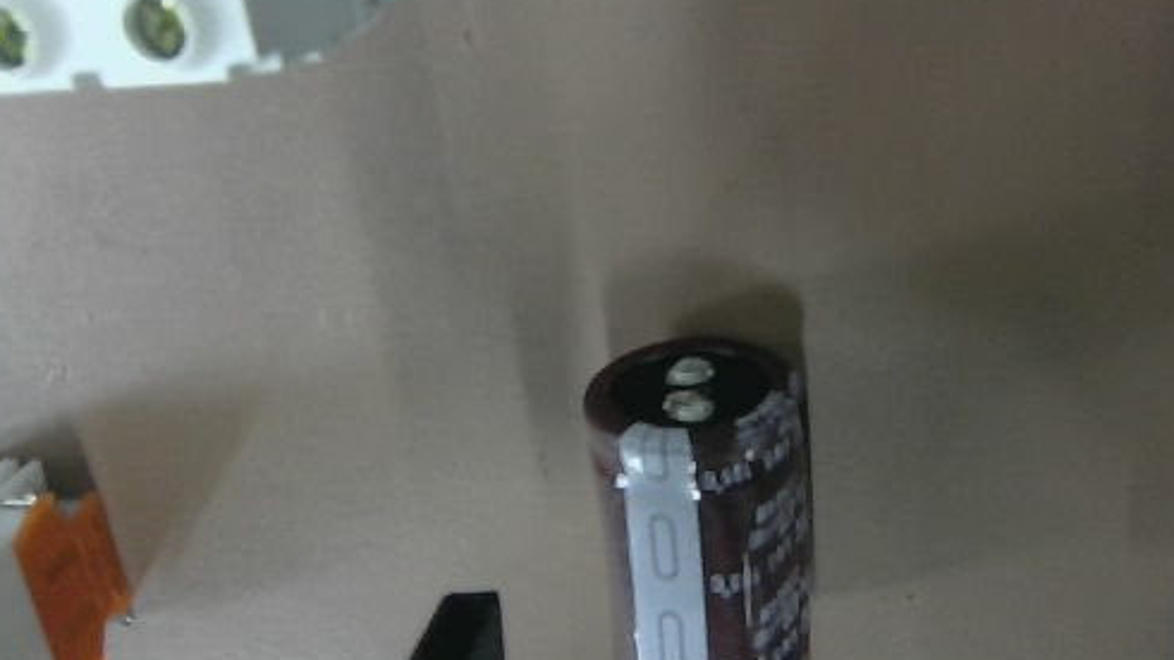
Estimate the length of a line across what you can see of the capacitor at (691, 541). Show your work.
Real span ≈ 2.9 cm
Edges: (611, 550), (811, 528)
Span in pixels = √((811 - 611)² + (550 - 528)²) = 201 px
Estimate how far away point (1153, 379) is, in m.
0.163
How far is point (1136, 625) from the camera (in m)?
0.179
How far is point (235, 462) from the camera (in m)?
0.186
